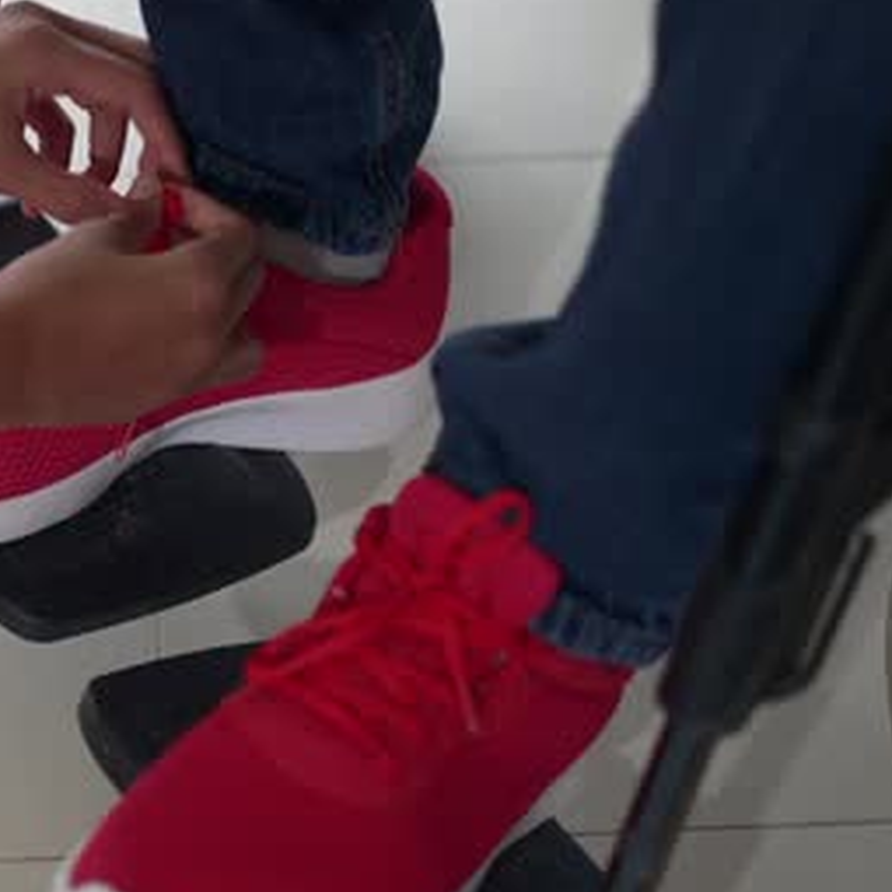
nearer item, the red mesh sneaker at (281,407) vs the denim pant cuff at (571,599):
denim pant cuff
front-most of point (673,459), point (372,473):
point (673,459)
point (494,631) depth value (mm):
1066
